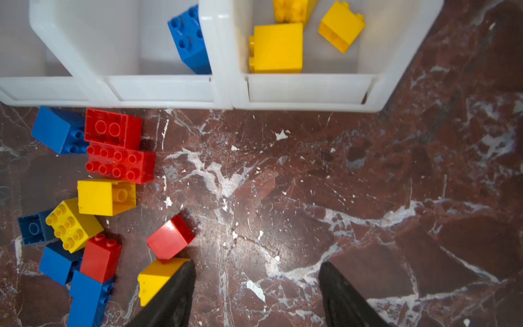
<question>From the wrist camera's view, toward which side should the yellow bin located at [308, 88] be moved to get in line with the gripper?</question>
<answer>Left</answer>
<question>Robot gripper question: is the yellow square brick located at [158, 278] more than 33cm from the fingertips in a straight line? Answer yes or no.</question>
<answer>No</answer>
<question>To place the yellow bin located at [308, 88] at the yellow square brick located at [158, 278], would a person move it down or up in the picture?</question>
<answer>Down</answer>
